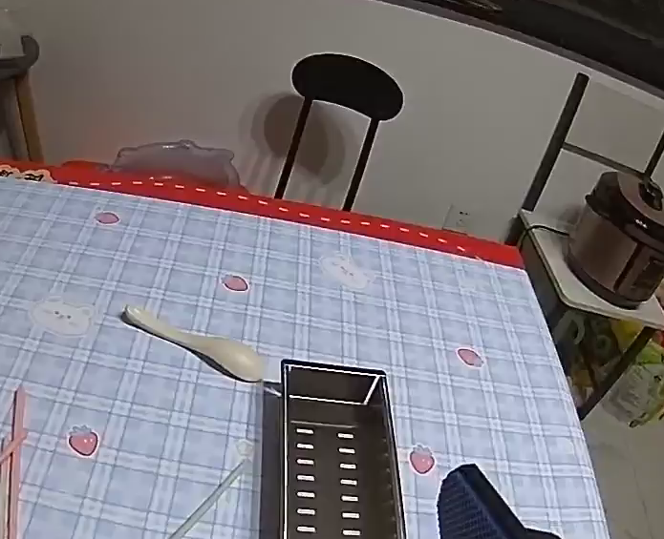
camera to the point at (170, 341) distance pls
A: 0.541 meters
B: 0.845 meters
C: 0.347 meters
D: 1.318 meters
A

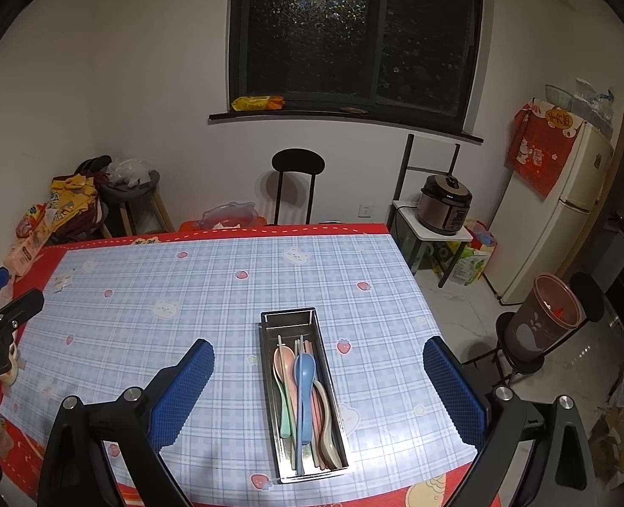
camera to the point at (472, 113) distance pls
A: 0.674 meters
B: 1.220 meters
B

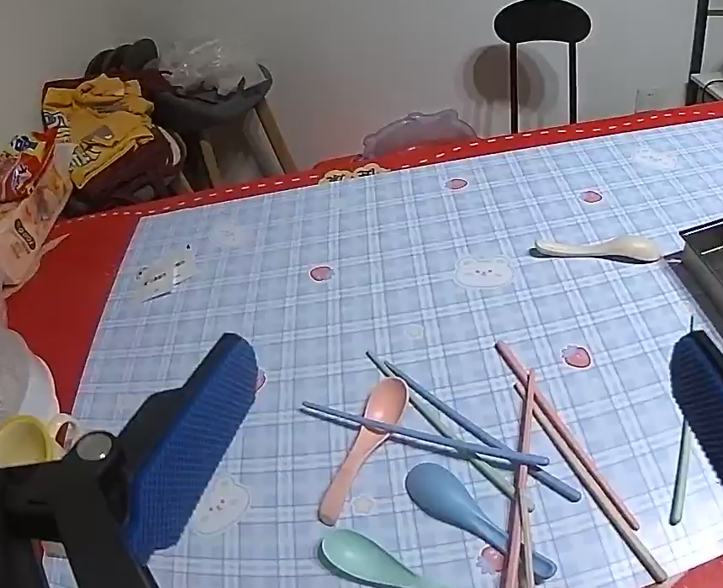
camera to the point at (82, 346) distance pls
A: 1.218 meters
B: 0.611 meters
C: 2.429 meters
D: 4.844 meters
B

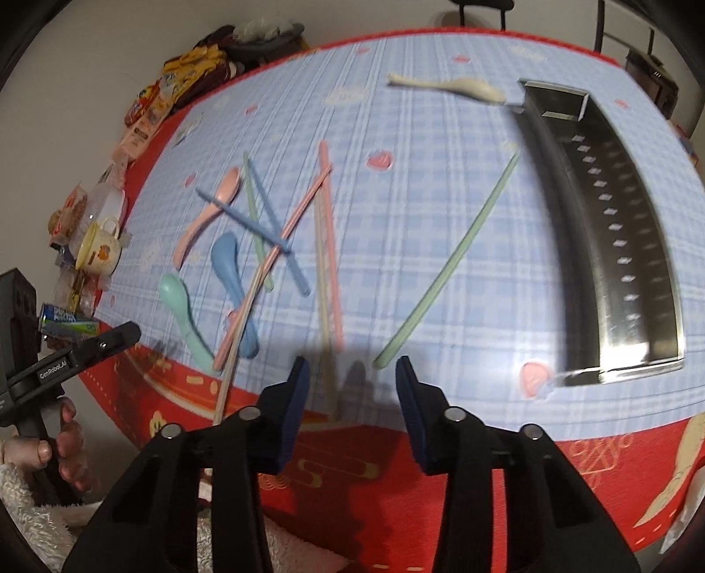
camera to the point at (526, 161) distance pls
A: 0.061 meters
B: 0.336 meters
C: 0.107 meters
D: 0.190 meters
D

